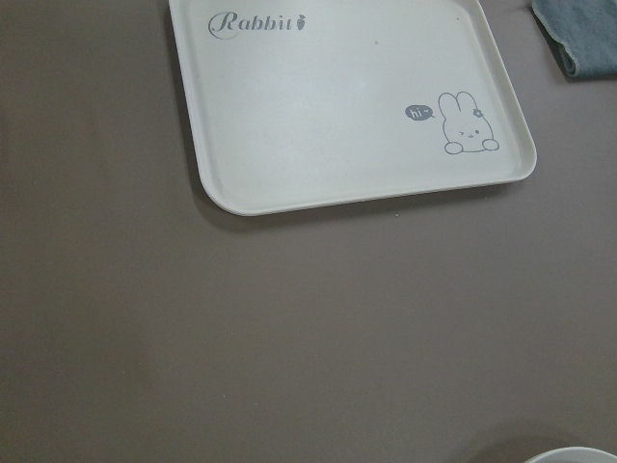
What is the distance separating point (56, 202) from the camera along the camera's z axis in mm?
298

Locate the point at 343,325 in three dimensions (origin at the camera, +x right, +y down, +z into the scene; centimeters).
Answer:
(2.5, 6.7, 32.8)

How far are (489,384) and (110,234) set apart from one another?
30.0 cm

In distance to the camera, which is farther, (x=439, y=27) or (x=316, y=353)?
(x=439, y=27)

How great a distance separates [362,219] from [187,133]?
150 millimetres

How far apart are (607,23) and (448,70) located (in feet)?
0.80

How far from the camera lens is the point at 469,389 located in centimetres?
34.1

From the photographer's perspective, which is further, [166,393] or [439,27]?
[439,27]

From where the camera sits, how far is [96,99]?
0.33 metres

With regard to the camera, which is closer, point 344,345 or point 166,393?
point 166,393

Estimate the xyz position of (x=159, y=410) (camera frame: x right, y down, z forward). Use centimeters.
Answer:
(-9.3, 10.9, 27.8)

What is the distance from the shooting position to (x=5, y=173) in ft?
0.97

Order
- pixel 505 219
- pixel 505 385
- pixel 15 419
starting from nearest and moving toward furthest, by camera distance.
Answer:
pixel 15 419
pixel 505 385
pixel 505 219

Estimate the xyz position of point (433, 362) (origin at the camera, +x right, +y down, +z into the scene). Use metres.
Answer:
(0.094, 0.097, 0.340)

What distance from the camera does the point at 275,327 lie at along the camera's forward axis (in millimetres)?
314

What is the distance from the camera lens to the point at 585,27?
0.50 meters

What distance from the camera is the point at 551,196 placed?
424mm

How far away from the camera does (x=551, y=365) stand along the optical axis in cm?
36.9

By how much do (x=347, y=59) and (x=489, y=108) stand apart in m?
0.15

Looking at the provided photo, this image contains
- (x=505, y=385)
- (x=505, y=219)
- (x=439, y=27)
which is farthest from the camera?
(x=439, y=27)

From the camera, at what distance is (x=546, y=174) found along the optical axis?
1.412ft

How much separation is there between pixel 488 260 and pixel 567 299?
0.271 ft

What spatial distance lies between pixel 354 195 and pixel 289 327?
117mm
